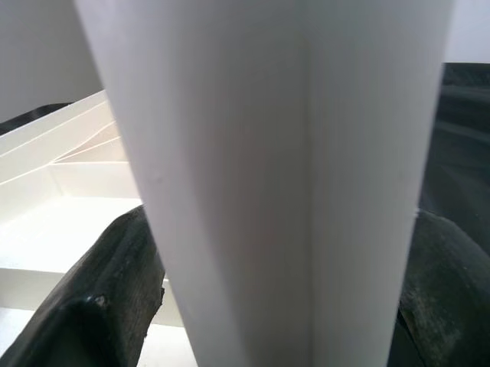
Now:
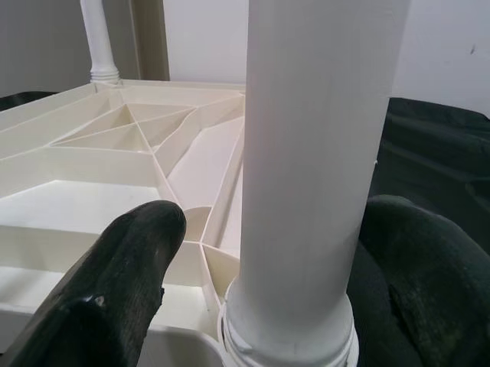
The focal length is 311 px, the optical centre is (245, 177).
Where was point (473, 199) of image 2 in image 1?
out of view
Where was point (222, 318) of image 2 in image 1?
out of view
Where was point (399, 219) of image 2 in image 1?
on the gripper
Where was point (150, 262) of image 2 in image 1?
on the gripper
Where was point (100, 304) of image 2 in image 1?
on the gripper
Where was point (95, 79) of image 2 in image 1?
[109, 84]
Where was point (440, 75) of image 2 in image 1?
out of view
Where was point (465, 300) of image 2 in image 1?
on the gripper
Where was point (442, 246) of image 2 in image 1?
on the gripper
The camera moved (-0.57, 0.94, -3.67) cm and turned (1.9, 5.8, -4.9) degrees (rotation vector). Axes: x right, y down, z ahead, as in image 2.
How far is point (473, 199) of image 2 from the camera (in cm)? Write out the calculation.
Same point in image 1: out of view, so can't triangulate
Depth ≈ 34.3 cm
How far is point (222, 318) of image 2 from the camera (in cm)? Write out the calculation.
Same point in image 1: out of view, so can't triangulate
Depth ≈ 10.4 cm
